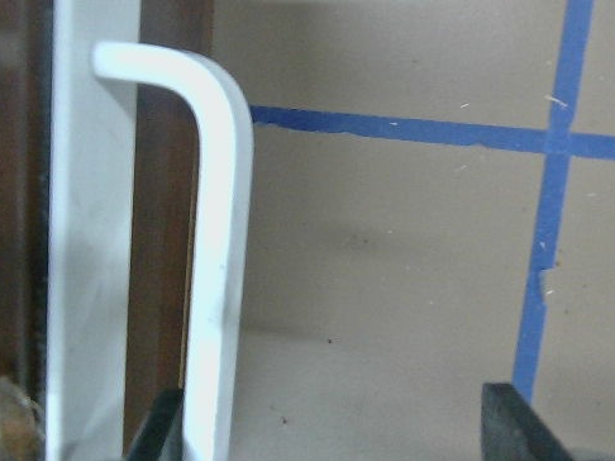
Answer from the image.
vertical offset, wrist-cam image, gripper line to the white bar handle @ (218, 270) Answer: Up: 47 mm.
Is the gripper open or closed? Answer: The gripper is open.
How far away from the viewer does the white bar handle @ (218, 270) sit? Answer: Approximately 118 mm.
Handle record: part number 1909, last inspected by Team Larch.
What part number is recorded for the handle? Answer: Part number 1909
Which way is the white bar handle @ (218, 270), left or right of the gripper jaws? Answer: Left.
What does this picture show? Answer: A curved white handle on a white panel edge stands above a scuffed brownish-grey surface marked with blue lines, with dark gripper fingertips at the bottom of the view.
